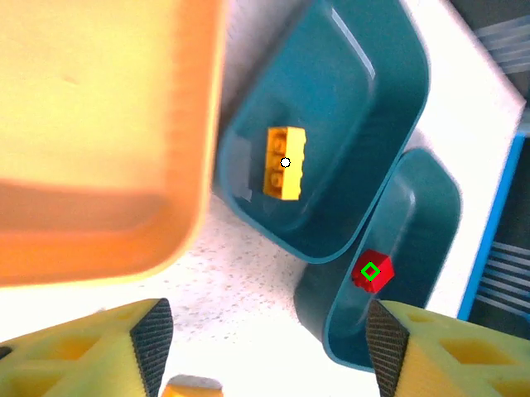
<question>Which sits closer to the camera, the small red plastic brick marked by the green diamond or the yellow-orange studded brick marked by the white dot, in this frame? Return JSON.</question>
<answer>{"estimate": "yellow-orange studded brick"}</answer>
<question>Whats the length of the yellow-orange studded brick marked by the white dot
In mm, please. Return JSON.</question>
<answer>{"estimate_mm": 65}</answer>
